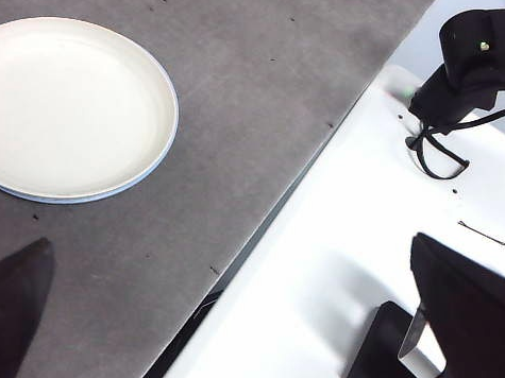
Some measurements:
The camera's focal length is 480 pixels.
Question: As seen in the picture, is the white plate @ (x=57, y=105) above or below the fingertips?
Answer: above

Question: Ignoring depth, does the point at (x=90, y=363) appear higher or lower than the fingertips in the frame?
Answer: lower

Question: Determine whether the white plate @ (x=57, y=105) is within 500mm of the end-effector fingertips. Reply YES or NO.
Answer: YES

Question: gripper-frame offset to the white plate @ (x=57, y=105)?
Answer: left: 171mm, down: 67mm and forward: 342mm

